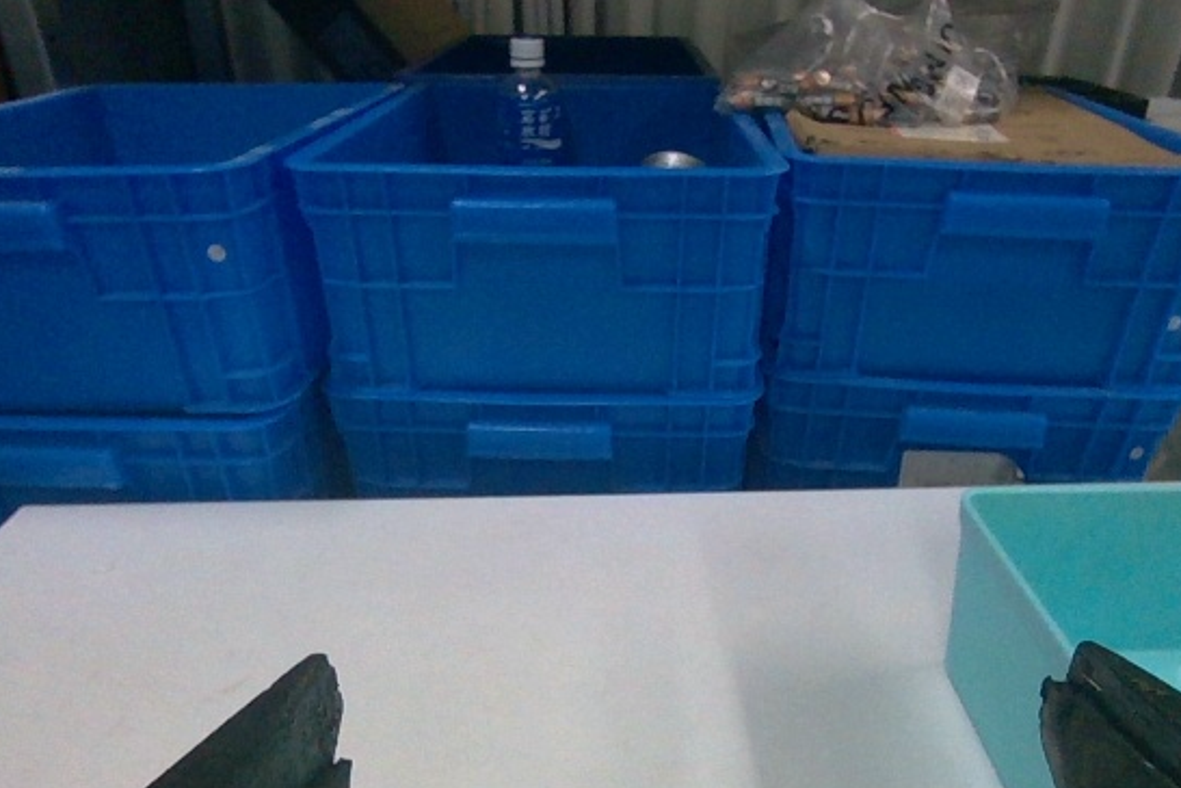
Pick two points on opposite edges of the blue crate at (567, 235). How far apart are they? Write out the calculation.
True span ≈ 29.1 cm
Edge pixels: (313, 233), (765, 238)
Apparent span = √((765 − 313)² + (238 − 233)²) = 452 px
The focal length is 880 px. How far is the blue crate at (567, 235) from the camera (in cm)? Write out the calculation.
Depth = focal length × true span / apparent span = 880 × 29.1 / 452 = 56.7 cm
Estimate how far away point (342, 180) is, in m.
0.539
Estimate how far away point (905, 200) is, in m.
0.585
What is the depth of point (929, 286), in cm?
61.6
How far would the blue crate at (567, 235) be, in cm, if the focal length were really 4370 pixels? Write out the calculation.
Depth = focal length × true span / apparent span = 4370 × 29.1 / 452 = 281.3 cm
